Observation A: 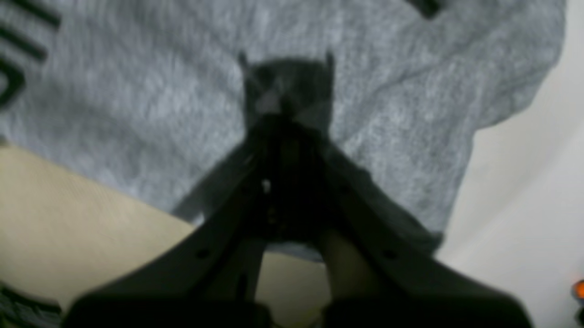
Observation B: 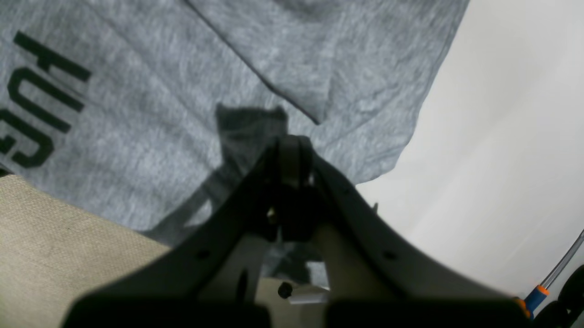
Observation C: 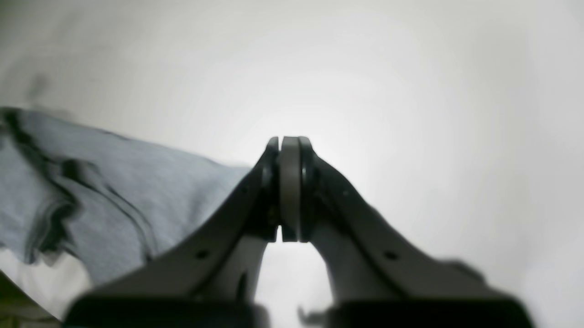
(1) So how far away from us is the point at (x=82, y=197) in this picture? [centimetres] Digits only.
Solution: 29.1
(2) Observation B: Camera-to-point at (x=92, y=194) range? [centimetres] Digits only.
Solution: 14.5
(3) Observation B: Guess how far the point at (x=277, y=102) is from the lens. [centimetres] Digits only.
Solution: 15.3
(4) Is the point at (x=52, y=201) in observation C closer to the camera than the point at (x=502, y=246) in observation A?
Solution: no
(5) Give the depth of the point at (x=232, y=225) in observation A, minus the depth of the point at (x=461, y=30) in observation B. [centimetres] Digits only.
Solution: -9.8
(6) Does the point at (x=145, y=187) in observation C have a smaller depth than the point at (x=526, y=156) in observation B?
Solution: no
